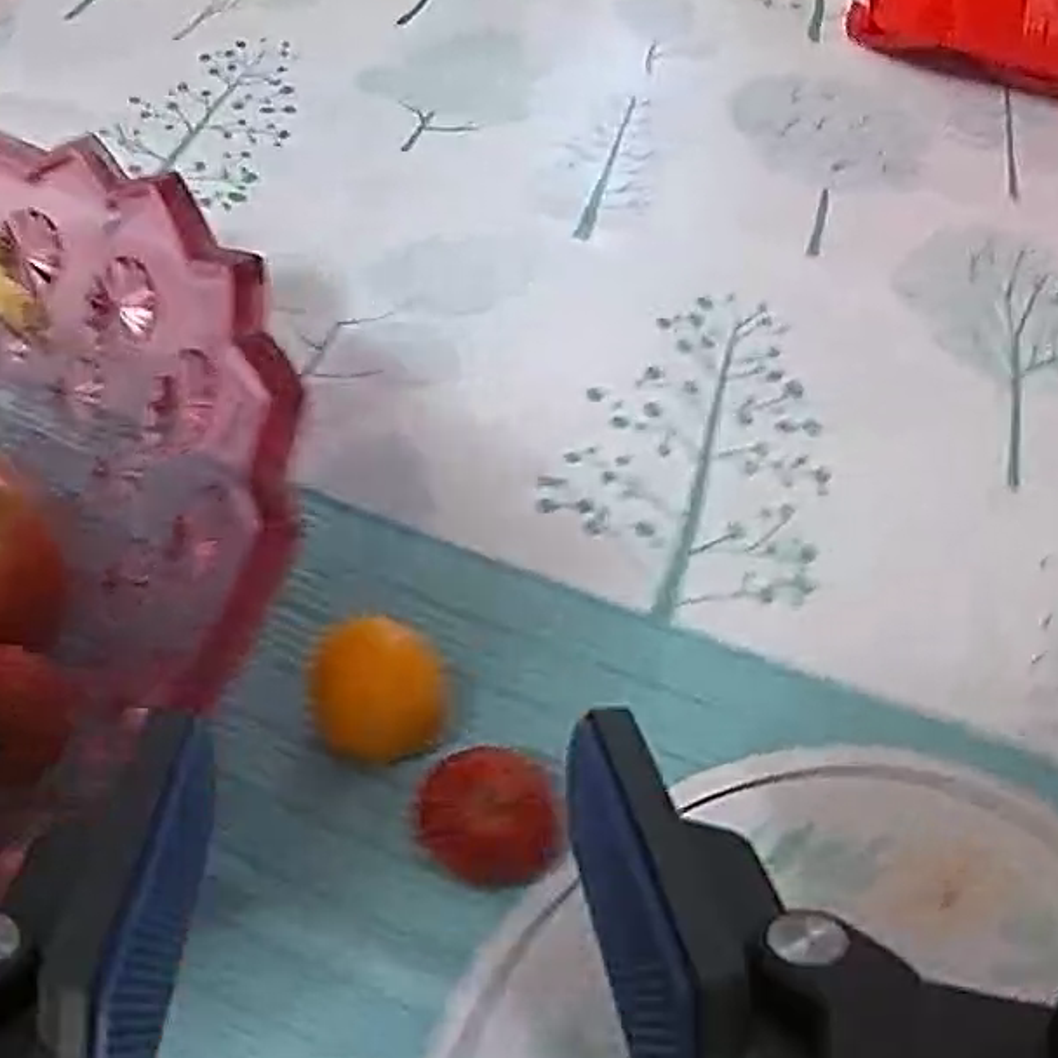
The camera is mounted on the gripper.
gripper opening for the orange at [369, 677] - 3 cm
